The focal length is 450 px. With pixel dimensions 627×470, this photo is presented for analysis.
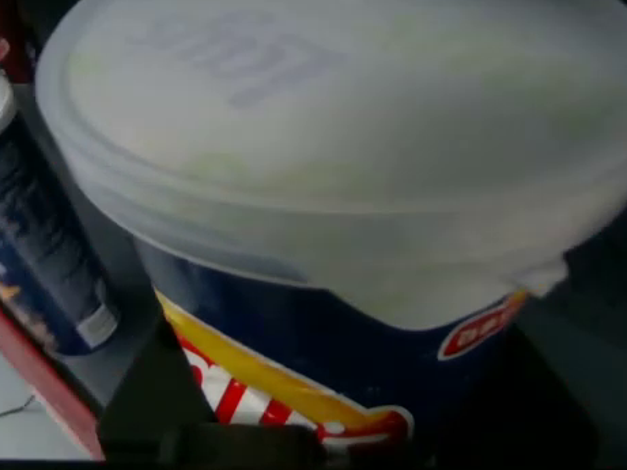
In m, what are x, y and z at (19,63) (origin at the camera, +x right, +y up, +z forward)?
(-0.350, 0.205, 0.502)

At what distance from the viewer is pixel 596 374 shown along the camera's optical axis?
14.15 inches

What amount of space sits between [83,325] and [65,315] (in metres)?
0.016

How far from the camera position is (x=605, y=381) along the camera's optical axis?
14.04 inches

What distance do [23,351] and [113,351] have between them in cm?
7.3

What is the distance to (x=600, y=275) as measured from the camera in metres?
0.343

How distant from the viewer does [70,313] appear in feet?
0.847

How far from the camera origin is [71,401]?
12.34 inches

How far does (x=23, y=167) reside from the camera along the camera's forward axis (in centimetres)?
19.4

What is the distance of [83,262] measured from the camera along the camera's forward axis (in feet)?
0.833

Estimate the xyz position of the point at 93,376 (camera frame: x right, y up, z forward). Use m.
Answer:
(-0.166, -0.106, 0.322)

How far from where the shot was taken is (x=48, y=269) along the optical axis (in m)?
0.230

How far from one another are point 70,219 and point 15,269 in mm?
38

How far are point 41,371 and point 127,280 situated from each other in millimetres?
93

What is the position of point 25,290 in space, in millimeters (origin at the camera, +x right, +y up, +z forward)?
(-156, -30, 230)

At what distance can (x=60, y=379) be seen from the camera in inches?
12.67
